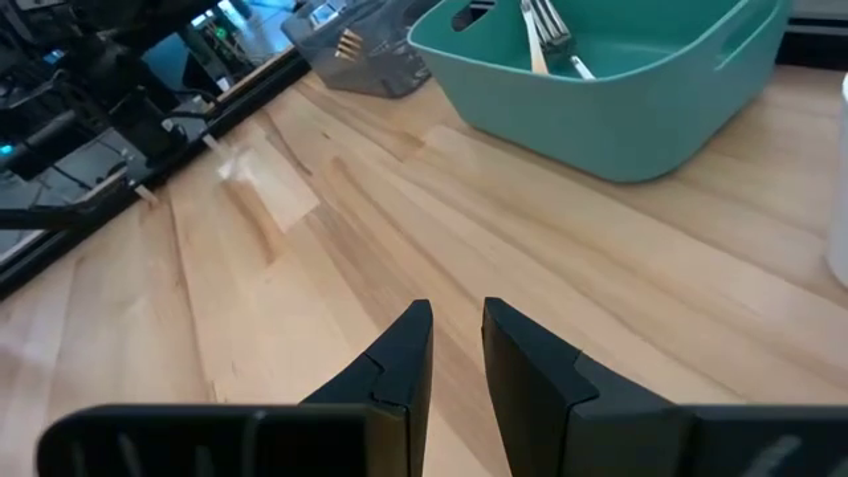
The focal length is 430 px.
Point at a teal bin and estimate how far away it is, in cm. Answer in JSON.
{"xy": [566, 113], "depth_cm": 21.5}
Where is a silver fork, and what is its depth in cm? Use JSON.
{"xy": [554, 33], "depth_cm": 32.7}
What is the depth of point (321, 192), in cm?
37.6
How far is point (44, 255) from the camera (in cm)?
54.5
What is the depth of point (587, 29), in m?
0.336
